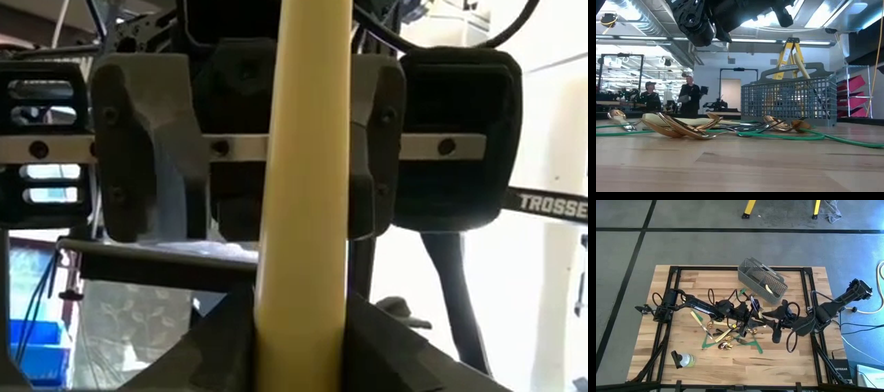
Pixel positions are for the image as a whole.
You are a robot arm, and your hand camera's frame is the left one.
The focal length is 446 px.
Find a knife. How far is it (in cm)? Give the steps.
Pixel: (299, 183)
Edges: (260, 222), (347, 226)
Size in the image = √((347 - 260)² + (226 - 222)²) = 87 px
True size ≈ 1.6 cm
Distance from the camera = focal length × true size / size in the image = 446 × 1.6 / 87 = 8.2 cm
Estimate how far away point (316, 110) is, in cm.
8.6
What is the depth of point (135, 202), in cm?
13.9
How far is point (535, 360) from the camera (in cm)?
231.4
